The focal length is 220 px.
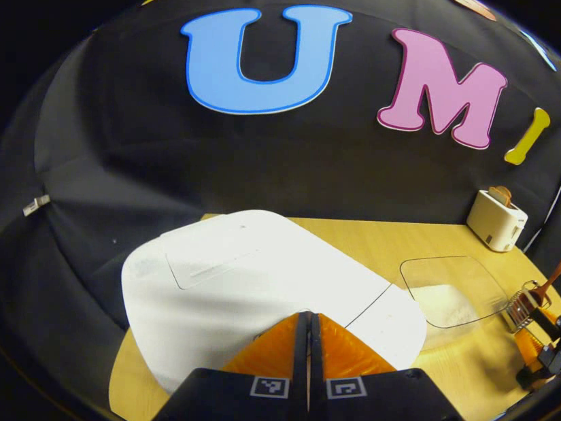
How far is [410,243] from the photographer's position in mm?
527

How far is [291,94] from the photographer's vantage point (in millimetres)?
359

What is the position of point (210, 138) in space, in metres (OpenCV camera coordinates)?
(-0.155, -0.177, 0.432)

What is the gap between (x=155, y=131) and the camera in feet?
1.352

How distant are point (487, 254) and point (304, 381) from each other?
0.816 metres

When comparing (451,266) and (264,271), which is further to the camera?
(451,266)

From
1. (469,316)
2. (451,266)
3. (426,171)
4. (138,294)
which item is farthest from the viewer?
(426,171)

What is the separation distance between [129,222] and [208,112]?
45.7 centimetres

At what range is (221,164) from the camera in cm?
48.1

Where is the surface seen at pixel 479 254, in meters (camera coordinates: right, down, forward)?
(0.655, 0.153, 0.480)

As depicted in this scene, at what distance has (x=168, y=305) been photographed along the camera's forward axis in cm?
14.2

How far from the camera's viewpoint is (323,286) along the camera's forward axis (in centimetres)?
16.5

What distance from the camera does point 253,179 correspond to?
0.516m

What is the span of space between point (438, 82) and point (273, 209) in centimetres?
54.7

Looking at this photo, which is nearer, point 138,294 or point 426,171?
point 138,294

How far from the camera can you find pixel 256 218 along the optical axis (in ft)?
0.958

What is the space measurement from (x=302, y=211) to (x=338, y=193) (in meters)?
0.116

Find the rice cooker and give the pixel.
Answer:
(228, 281)
